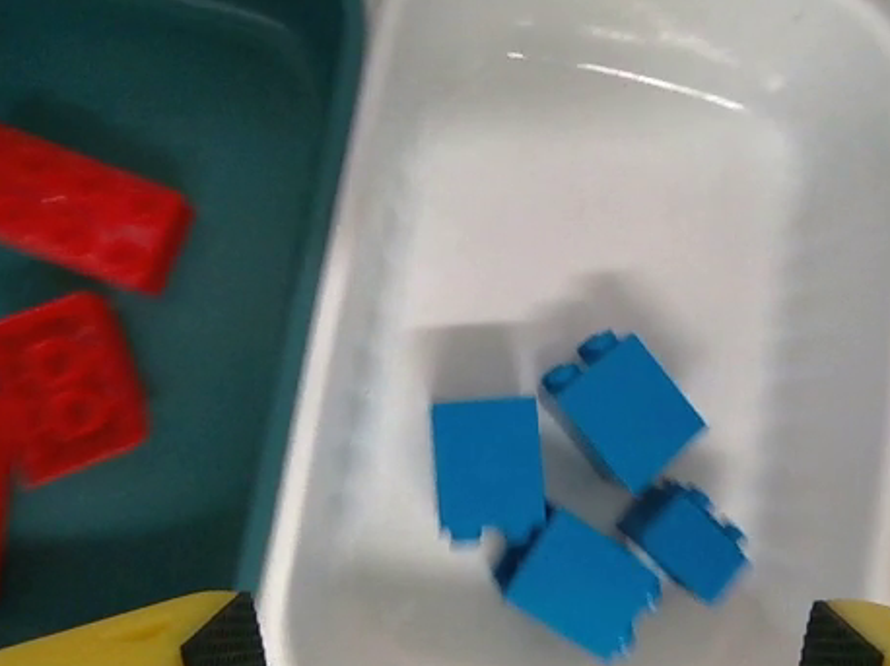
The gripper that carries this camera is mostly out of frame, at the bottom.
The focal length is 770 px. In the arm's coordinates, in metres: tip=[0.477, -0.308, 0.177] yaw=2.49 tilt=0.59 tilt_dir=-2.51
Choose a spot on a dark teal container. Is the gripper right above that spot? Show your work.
Dark teal container: pixel (288, 20)
Going straight down, the gripper lands at: (444, 520)
Error right in the image ≈ -0.053 m
Error up in the image ≈ 0.161 m
Image right, in the arm's axes = (cos(yaw), sin(yaw)) = (cos(2.49), sin(2.49)) = (-0.795, 0.606)
Image up, in the arm's axes = (-sin(yaw), cos(yaw)) = (-0.606, -0.795)
Move = error right · image right + error up · image up = -0.053 · (-0.795, 0.606) + 0.161 · (-0.606, -0.795) = (-0.055, -0.160) m
Target = tip + move = (0.477, -0.308) + (-0.055, -0.160) = (0.422, -0.468) m
Distance to move = √((-0.055)² + (-0.160)²) = 0.169 m
Lined up (within 0.02 m)? 0.169 ≥ 0.02, so no
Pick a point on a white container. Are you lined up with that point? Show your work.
White container: pixel (636, 138)
Going straight down, the gripper lands at: (444, 520)
Error right in the image ≈ 0.068 m
Error up in the image ≈ 0.131 m
Image right, in the arm's axes = (cos(yaw), sin(yaw)) = (cos(2.49), sin(2.49)) = (-0.795, 0.606)
Image up, in the arm's axes = (-sin(yaw), cos(yaw)) = (-0.606, -0.795)
Move = error right · image right + error up · image up = 0.068 · (-0.795, 0.606) + 0.131 · (-0.606, -0.795) = (-0.133, -0.063) m
Target = tip + move = (0.477, -0.308) + (-0.133, -0.063) = (0.344, -0.371) m
Distance to move = √((-0.133)² + (-0.063)²) = 0.147 m
Lined up (within 0.02 m)? 0.147 ≥ 0.02, so no
